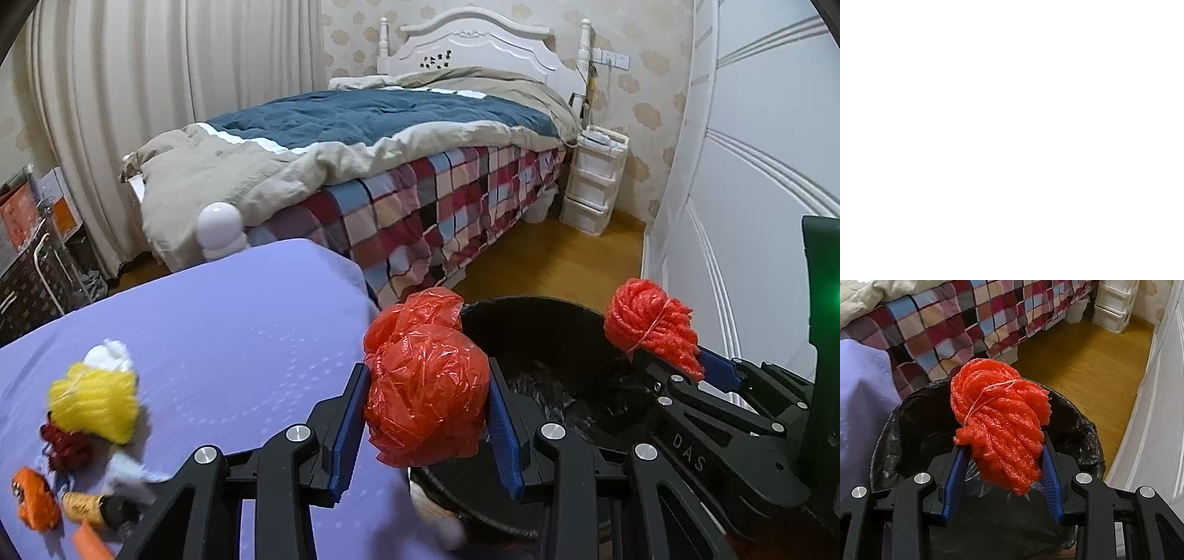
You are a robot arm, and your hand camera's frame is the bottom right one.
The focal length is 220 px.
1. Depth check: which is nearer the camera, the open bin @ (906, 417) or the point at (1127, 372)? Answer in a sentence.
Of the point at (1127, 372) and the open bin @ (906, 417), the one nearer the lens is the open bin @ (906, 417).
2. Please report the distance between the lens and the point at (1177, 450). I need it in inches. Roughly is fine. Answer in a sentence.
The z-distance from the camera to the point at (1177, 450) is 10 in.
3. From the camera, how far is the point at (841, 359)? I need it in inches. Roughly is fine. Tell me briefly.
The depth of the point at (841, 359) is 9 in.
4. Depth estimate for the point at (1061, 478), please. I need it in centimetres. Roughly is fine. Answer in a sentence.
From the lens, the point at (1061, 478) is about 8 cm away.
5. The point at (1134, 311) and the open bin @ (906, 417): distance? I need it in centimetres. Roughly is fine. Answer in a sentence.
The vector from the point at (1134, 311) to the open bin @ (906, 417) has a length of 195 cm.
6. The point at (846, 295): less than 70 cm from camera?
Yes
